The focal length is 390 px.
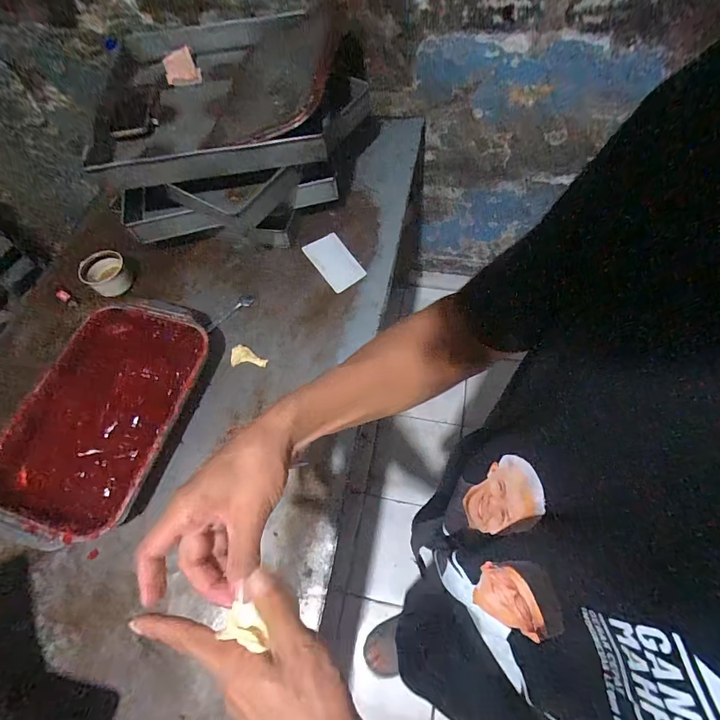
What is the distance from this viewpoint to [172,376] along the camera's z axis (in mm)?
709

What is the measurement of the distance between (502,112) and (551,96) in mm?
118

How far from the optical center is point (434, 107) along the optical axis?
1051 millimetres

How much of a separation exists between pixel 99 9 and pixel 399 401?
4.621 ft

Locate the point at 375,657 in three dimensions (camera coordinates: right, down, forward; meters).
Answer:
(0.044, 0.830, 1.090)

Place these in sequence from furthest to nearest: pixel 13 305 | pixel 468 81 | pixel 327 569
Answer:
pixel 13 305
pixel 468 81
pixel 327 569

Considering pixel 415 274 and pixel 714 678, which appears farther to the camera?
pixel 415 274

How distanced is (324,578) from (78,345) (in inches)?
23.87

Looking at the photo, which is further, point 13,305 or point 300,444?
point 13,305

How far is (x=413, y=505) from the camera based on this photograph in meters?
1.323

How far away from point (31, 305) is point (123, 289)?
1183 millimetres

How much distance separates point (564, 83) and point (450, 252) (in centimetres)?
61.5

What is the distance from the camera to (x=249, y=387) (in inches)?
29.26

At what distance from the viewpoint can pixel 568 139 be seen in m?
1.054

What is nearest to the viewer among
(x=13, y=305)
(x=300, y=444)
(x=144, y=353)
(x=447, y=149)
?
(x=300, y=444)

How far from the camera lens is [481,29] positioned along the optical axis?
2.988 feet

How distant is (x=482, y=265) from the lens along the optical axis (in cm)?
152.7

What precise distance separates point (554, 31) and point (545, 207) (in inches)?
18.47

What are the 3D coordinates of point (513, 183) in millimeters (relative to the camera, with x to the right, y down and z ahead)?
(452, -519, 1147)

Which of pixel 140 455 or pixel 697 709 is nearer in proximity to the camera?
pixel 697 709

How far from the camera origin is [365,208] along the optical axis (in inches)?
37.81

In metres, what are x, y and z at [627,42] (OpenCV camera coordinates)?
(0.609, -0.723, 0.888)

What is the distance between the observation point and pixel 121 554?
63.4 cm
